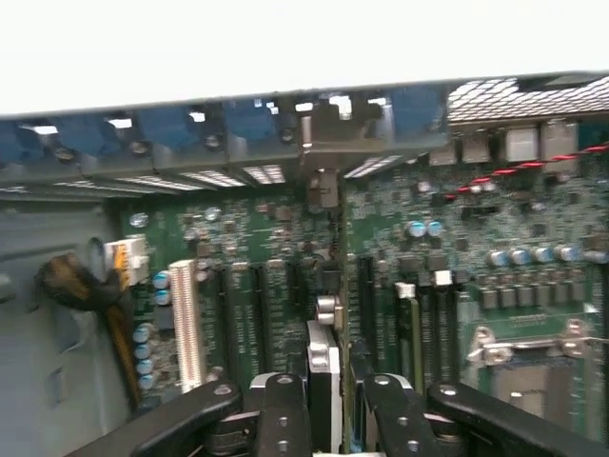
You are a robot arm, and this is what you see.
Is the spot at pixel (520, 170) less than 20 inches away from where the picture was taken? Yes
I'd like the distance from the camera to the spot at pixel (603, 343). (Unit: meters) Roughly 0.22 meters.
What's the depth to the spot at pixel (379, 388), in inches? Somewhere near 4 inches.
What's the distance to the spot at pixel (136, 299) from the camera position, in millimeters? The camera is 214 millimeters from the spot at pixel (136, 299).
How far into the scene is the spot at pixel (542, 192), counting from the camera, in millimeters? Estimated at 216 millimeters.
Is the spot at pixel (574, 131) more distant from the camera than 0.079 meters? Yes
